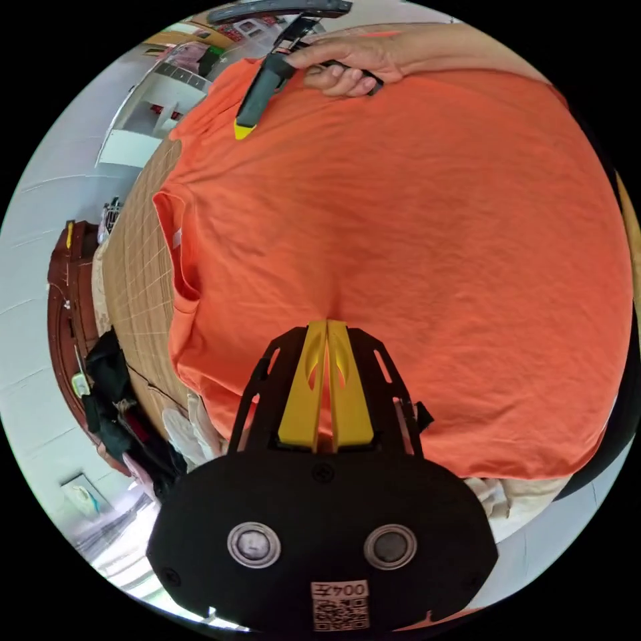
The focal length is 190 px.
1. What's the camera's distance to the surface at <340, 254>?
About 19.1 cm.
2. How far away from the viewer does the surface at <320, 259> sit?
About 20.0 cm from the camera.
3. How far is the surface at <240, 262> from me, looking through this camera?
It's about 23.8 cm away.
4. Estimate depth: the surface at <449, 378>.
I'd say 17.4 cm.
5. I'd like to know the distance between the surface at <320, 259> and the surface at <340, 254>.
About 2.3 cm, straight-line.
